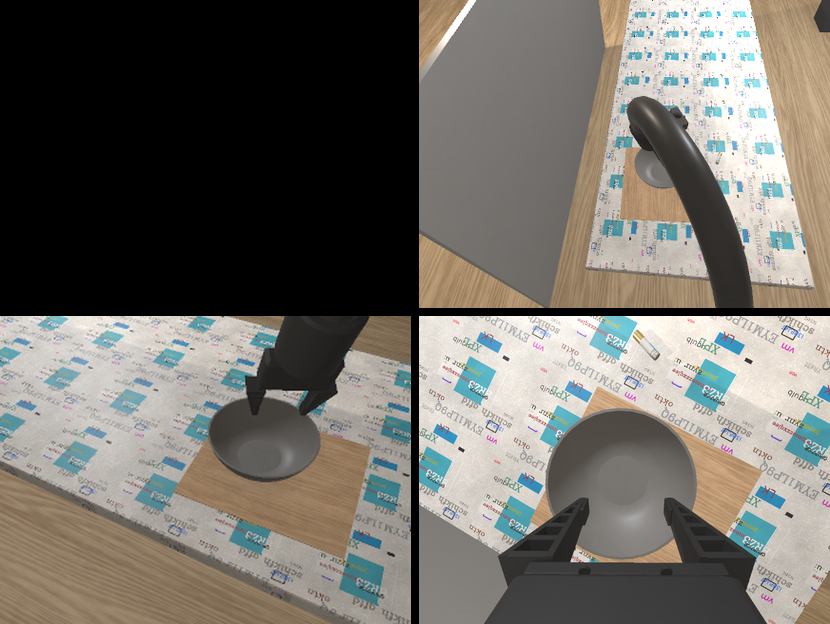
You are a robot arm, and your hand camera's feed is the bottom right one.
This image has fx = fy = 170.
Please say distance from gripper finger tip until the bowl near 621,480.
104 mm
